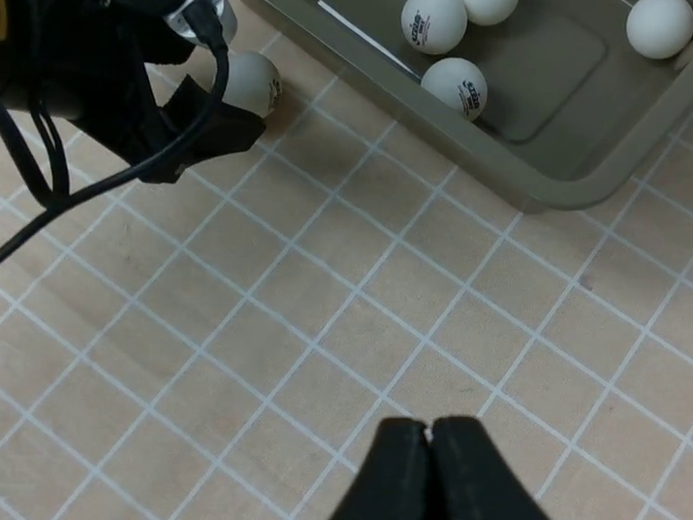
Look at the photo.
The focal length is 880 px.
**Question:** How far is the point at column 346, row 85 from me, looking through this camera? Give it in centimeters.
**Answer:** 54.5 cm

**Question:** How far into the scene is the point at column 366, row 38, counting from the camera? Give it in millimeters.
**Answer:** 557 mm

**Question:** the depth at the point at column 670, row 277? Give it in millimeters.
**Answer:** 496 mm

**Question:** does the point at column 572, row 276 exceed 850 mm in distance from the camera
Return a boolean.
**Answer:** false

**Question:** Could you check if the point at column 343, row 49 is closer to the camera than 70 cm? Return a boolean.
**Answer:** true

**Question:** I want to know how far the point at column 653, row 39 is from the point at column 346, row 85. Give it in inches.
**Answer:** 7.4 in

